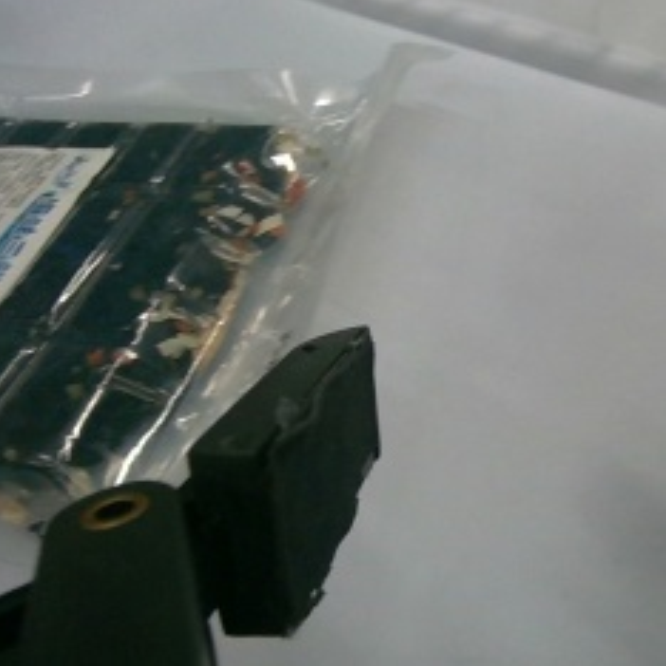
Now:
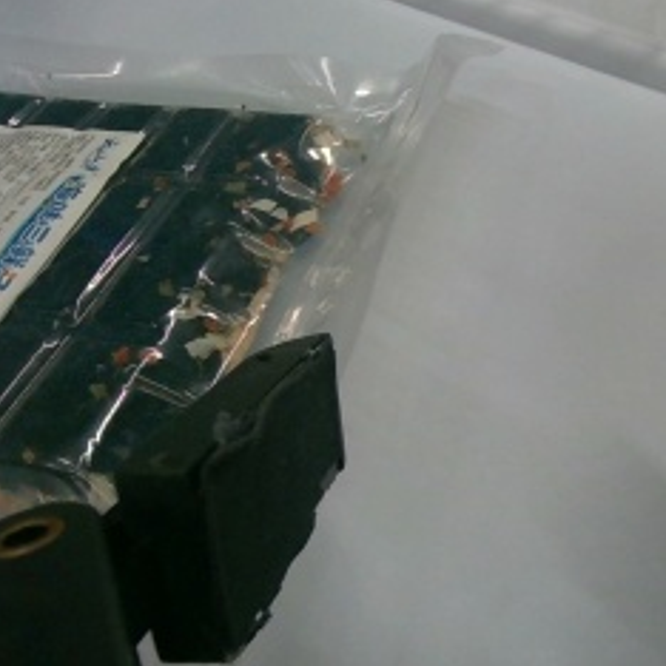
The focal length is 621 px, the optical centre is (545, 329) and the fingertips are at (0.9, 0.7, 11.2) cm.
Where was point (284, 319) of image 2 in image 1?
[251, 318]
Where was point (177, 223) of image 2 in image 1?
[147, 232]
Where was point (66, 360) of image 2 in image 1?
[44, 364]
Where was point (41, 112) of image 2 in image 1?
[12, 133]
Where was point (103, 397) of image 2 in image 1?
[80, 396]
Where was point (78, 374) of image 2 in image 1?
[55, 376]
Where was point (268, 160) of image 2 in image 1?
[233, 169]
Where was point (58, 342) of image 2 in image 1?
[36, 349]
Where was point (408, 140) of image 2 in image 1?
[361, 144]
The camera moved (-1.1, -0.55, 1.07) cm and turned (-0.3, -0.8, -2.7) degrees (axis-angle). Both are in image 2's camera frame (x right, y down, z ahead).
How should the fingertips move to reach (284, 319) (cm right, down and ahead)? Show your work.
Same point in image 1: (251, 318)
Lens distortion: small
With the camera's turn undone = (251, 318) rotated by (0.3, 0.8, 2.7) degrees = (262, 301)
Disparity in x = 262 - 284 = -22 px
Pixels from centre = 262 - 545 = -283 px
Depth = (focal length · move right - pixels from centre · move ahead) / disparity = (621 · (-1.1) - (-283) · 1.07) / (-22) = (-683.1 - (-302.81)) / (-22) = -380.29 / (-22) = 17.3 cm
Right of the camera = (x - centre x) · depth / focal length = (284 - 545) · 17.3 / 621 = -7.3 cm
Down from the camera = (y - centre y) · depth / focal length = (319 - 329) · 17.3 / 621 = -0.3 cm
From the fingertips = (right, down, depth) - fingertips = (-7.3, -0.3, 17.3) - (0.9, 0.7, 11.2) = (-8.2, -1.0, 6.1) cm
Would the fingertips close on that exact spot? no
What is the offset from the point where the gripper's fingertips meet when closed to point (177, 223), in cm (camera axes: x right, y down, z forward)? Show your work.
Same point in image 1: (147, 232)
Lens distortion: small, but the point shifts too little to triangulate reliably
Depth by eye ≈ 17.8 cm
Right of the camera = (x - centre x) · depth / focal length = (177 - 545) · 17.8 / 621 = -10.5 cm
Down from the camera = (y - centre y) · depth / focal length = (223 - 329) · 17.8 / 621 = -3.0 cm
From the fingertips = (right, down, depth) - fingertips = (-10.5, -3.0, 17.8) - (0.9, 0.7, 11.2) = (-11.4, -3.7, 6.6) cm
Would the fingertips close on that exact spot? no
